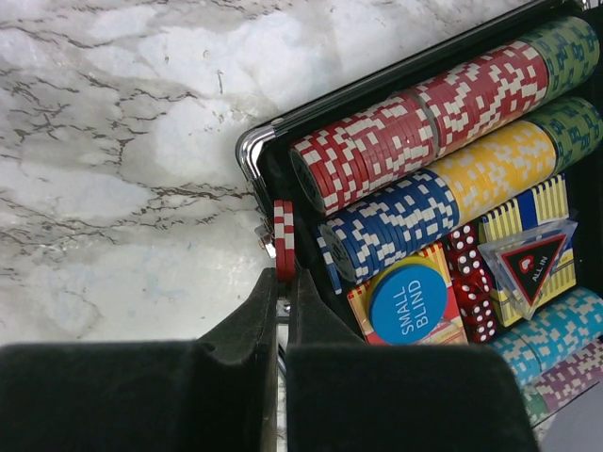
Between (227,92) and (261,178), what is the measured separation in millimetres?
53

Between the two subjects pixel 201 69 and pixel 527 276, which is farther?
pixel 527 276

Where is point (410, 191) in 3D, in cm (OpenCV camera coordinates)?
(5.5, -1.9, 19.2)

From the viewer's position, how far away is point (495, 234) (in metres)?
0.232

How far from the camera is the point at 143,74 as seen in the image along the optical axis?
173 millimetres

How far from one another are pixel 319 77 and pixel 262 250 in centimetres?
10.2

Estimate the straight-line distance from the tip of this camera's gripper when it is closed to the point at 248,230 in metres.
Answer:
0.070

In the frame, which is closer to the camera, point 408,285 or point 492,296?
point 408,285

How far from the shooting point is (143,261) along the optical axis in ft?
0.649

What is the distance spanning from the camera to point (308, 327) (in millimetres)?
87

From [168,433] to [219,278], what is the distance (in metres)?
0.186

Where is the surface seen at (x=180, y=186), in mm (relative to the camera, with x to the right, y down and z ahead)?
(-65, -21, 193)

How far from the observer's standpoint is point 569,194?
0.242 metres

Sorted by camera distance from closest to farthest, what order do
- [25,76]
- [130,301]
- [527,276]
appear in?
[25,76], [130,301], [527,276]

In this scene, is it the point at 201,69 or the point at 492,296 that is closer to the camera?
the point at 201,69

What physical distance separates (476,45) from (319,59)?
0.081 metres

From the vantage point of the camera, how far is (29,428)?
0.099 feet

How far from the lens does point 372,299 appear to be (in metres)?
0.204

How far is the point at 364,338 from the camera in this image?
22.8cm

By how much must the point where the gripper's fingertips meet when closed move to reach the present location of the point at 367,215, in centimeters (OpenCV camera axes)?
(3.8, -2.6, 3.8)

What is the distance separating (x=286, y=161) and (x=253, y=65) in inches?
2.19

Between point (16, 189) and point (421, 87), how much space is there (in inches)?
7.81

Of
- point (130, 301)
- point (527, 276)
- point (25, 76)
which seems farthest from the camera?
point (527, 276)

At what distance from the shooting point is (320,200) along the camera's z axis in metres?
0.170

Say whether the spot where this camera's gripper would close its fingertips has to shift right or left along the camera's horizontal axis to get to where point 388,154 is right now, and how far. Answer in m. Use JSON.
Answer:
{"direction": "right", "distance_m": 0.045}

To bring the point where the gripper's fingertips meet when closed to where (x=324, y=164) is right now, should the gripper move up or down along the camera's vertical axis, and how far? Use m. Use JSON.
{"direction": "up", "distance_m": 0.048}

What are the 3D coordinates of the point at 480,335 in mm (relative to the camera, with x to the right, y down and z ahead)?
(122, 75, 254)
